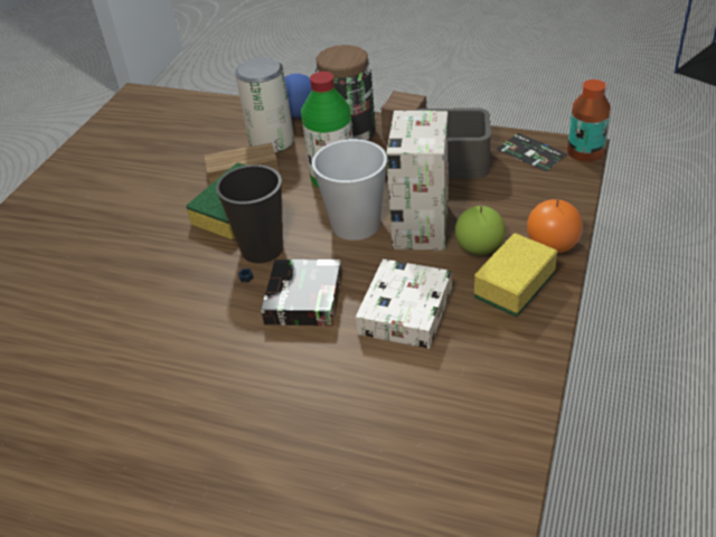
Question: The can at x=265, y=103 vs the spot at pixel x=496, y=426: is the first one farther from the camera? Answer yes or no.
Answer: yes

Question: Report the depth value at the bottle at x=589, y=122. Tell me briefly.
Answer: Somewhere near 1057 mm.

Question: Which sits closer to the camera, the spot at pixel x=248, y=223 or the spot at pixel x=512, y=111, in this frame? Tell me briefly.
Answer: Closer: the spot at pixel x=248, y=223

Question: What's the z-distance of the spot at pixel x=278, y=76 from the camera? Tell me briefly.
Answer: About 1097 mm from the camera.

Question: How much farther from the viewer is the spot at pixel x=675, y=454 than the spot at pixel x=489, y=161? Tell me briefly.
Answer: Close to 484 mm.

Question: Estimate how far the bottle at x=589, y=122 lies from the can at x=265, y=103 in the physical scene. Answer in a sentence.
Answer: The distance is about 437 mm.

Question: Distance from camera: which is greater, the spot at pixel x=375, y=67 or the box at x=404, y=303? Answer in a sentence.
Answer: The spot at pixel x=375, y=67 is further away.

